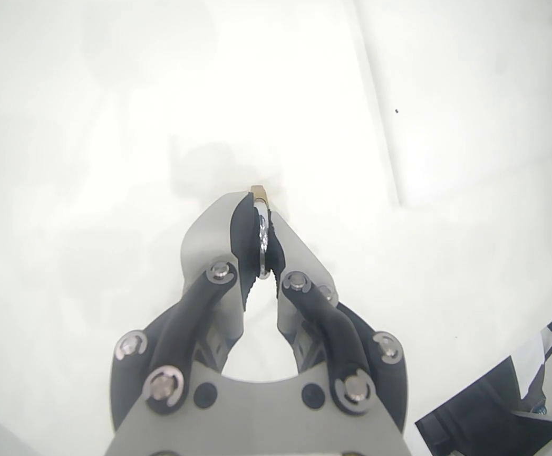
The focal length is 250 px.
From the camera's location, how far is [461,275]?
0.678 ft

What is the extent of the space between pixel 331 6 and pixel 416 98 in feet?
0.251

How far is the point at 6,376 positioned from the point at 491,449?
0.945 metres

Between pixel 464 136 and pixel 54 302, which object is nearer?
pixel 54 302

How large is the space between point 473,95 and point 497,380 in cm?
84.2

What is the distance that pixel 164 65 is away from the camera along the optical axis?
13.1 cm

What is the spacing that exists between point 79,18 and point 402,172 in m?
0.211

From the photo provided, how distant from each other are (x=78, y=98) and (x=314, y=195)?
148 millimetres

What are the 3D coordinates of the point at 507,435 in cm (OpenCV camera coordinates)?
(57.8, 51.7, 59.3)

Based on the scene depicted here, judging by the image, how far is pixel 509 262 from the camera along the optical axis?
0.213 meters

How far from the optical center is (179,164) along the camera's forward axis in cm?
14.5

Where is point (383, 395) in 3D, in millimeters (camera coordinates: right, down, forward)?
(28, 44, 66)

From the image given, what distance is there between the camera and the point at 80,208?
0.141 m

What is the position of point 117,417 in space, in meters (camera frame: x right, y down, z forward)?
(-0.037, 0.044, 0.055)

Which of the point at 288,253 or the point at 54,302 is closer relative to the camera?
the point at 288,253

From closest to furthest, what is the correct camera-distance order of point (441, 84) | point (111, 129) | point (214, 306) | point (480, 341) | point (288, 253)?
1. point (214, 306)
2. point (288, 253)
3. point (111, 129)
4. point (441, 84)
5. point (480, 341)

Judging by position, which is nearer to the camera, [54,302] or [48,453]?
[54,302]

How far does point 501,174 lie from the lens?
187mm

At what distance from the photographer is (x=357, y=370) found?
66 millimetres

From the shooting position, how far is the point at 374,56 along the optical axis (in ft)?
0.489

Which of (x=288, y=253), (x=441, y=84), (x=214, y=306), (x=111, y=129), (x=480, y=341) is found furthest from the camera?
(x=480, y=341)

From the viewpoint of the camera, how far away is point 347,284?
0.188 metres

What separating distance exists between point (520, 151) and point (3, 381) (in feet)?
1.365
